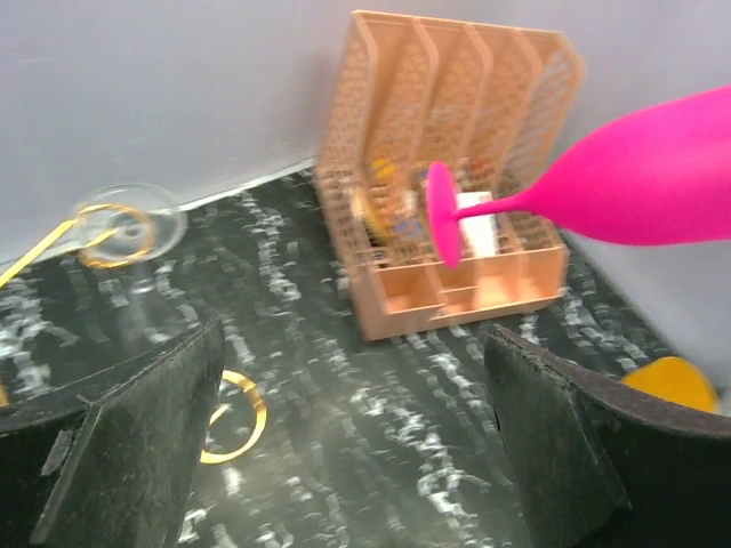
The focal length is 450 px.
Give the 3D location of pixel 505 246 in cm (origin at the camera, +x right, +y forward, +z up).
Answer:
(24.0, 72.3, 5.0)

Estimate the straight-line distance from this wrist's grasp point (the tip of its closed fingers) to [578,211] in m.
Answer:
0.173

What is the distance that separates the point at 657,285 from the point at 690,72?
34.8 cm

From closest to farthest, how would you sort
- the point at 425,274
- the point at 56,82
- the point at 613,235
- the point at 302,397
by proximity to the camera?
1. the point at 613,235
2. the point at 56,82
3. the point at 302,397
4. the point at 425,274

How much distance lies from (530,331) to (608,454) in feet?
2.234

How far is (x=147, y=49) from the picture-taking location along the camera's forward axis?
0.471 metres

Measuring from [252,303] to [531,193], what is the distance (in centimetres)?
42.4

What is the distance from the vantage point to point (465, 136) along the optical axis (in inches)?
24.58

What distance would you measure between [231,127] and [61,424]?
614 millimetres

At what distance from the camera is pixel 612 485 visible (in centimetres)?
7.1

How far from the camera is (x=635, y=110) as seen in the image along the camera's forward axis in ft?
2.358

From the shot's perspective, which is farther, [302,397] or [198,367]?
[302,397]

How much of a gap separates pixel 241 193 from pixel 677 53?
682 millimetres

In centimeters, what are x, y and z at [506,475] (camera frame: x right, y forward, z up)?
(19.5, 58.0, -25.9)

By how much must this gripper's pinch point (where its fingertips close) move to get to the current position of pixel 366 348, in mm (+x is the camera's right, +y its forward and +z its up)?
(14, 467, -80)

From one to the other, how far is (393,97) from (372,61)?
0.422ft

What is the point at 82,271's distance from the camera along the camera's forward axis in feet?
1.851

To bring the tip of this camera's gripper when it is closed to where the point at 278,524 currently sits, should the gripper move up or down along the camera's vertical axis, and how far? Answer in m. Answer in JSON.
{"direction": "down", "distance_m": 0.250}

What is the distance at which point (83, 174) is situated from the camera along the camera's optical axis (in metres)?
0.537

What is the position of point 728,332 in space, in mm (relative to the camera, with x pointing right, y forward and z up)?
(612, 729, -92)

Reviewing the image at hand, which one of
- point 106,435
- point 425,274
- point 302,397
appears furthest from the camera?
point 425,274

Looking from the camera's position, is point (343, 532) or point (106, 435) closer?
point (106, 435)

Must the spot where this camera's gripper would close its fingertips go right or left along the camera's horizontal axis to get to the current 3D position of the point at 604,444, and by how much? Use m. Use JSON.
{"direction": "right", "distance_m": 0.043}

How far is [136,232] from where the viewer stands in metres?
0.309

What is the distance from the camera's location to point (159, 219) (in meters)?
0.318

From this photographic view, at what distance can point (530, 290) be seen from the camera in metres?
0.744

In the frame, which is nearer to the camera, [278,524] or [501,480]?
[278,524]
